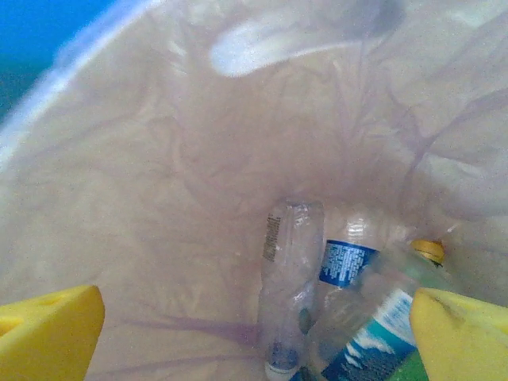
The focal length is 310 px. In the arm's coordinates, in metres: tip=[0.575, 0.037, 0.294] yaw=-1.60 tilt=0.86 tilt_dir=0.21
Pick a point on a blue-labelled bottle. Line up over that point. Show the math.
Blue-labelled bottle: pixel (345, 262)
Where the gripper would land: (315, 305)
Error right in the picture ≈ 0.030 m
Error up in the picture ≈ 0.038 m
Picture right, in the arm's axes = (cos(yaw), sin(yaw)) = (cos(-1.60), sin(-1.60)) = (-0.029, -1.000)
Picture up, in the arm's axes = (-sin(yaw), cos(yaw)) = (1.000, -0.029)
Move = error right * picture right + error up * picture up = 0.030 * (-0.029, -1.000) + 0.038 * (1.000, -0.029) = (0.037, -0.031) m
Goal = tip + move = (0.575, 0.037) + (0.037, -0.031) = (0.612, 0.006) m
Length of the move = sqrt(0.037^2 + (-0.031)^2) = 0.048 m
Lined up to begin with (within 0.02 m)? 0.048 >= 0.02, so no
